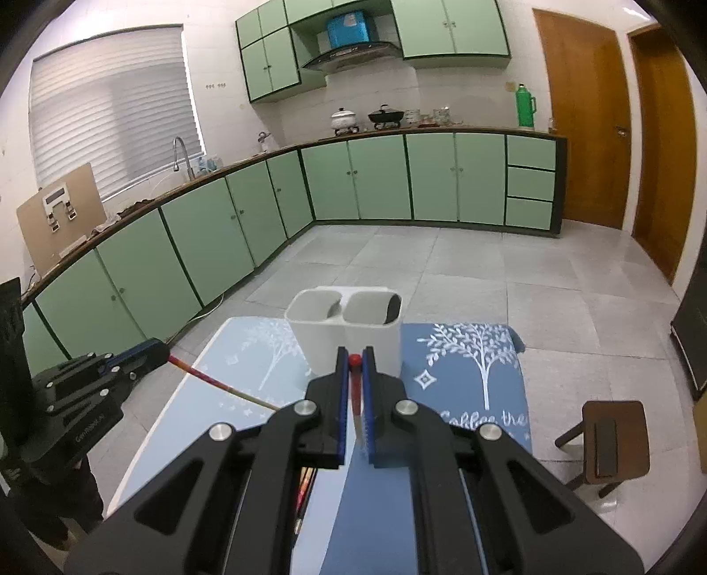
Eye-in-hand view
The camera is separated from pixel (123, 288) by 101 centimeters.
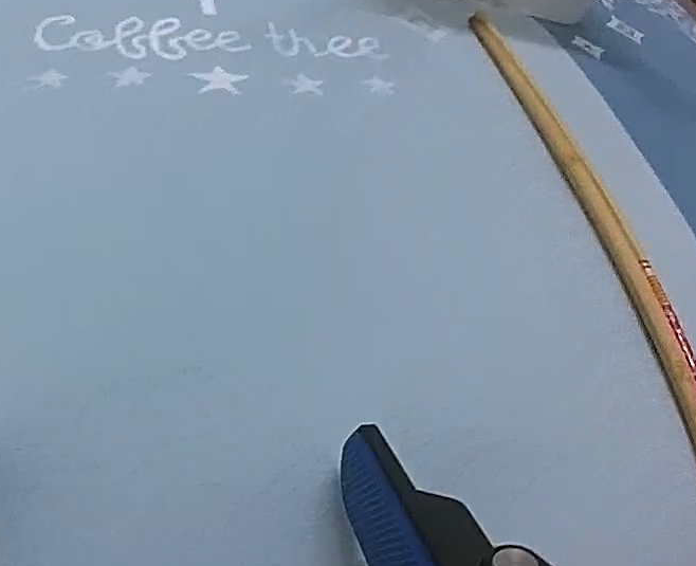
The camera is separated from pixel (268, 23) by 24 centimeters.
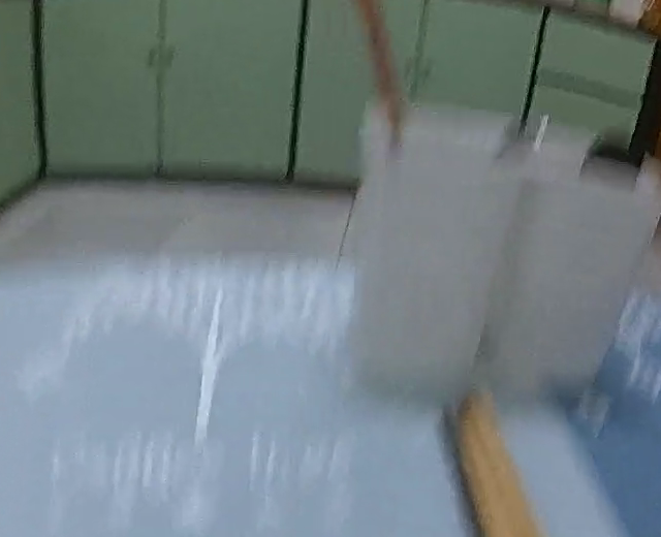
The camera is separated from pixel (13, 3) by 181 centimeters.
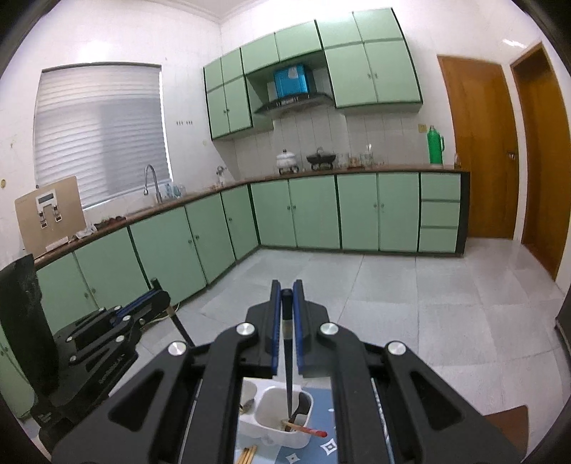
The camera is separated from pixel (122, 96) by 133 centimeters.
